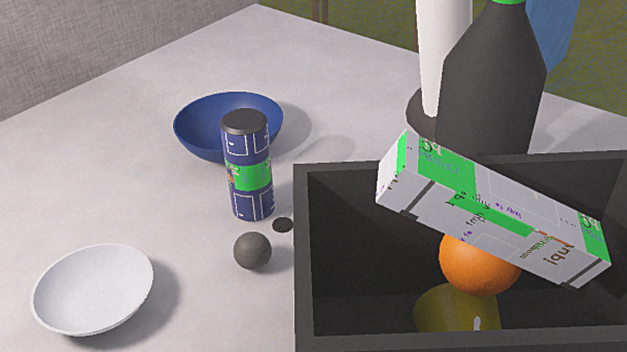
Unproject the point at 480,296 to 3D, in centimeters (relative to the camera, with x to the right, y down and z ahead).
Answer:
(14.7, 10.7, 52.5)

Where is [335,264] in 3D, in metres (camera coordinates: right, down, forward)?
(0.021, 0.088, 0.592)

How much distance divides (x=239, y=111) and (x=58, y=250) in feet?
0.890

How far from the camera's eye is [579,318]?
23.36 inches

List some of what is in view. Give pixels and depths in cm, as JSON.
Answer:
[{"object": "can", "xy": [248, 164], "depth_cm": 66.4}, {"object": "ball", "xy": [252, 250], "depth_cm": 63.2}, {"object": "bowl", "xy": [92, 289], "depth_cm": 63.6}, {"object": "box", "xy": [490, 212], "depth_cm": 43.2}]

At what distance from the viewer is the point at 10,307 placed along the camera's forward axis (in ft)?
2.050

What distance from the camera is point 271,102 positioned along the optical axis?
2.796ft

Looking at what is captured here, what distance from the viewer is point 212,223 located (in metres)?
0.722

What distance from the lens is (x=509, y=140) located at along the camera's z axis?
20.70 inches

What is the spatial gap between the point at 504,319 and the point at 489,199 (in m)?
0.212

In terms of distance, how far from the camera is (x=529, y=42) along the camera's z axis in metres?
0.494

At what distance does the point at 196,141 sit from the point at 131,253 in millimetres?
239

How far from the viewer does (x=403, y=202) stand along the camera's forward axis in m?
0.437

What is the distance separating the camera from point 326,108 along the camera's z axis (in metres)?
0.925
